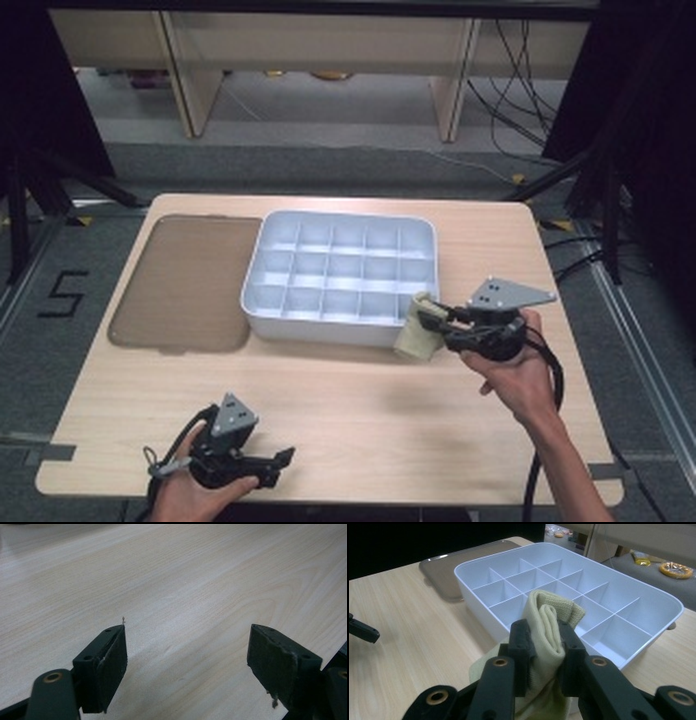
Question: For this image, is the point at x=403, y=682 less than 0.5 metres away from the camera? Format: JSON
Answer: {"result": true}

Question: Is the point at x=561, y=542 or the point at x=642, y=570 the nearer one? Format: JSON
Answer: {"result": "point at x=642, y=570"}

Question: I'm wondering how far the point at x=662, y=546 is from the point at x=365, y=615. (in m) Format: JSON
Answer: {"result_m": 1.68}

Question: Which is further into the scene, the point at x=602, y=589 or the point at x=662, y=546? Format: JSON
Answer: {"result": "point at x=662, y=546"}

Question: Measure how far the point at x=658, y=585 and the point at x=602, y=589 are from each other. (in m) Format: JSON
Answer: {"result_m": 1.84}

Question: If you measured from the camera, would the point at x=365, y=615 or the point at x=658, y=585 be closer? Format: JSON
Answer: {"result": "point at x=365, y=615"}

